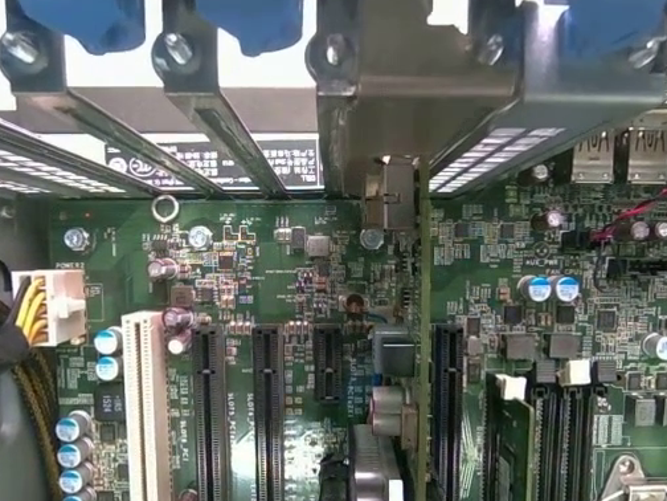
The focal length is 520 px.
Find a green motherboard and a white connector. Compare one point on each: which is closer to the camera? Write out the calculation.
Green motherboard: pixel (254, 256), depth ≈ 17.8 cm
White connector: pixel (50, 306), depth ≈ 15.5 cm
Compare the depths: 15.5 < 17.8
Answer: white connector
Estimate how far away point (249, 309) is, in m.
0.18
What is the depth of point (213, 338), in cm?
17.6
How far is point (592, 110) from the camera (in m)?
0.07
